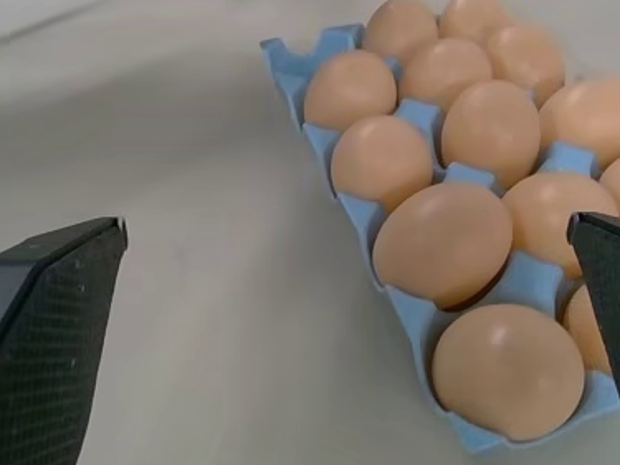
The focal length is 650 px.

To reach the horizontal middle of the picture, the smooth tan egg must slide left.
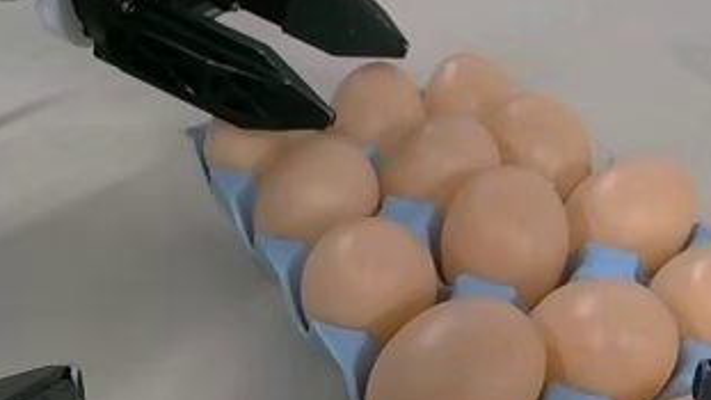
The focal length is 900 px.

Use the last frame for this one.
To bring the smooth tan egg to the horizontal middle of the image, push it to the left.
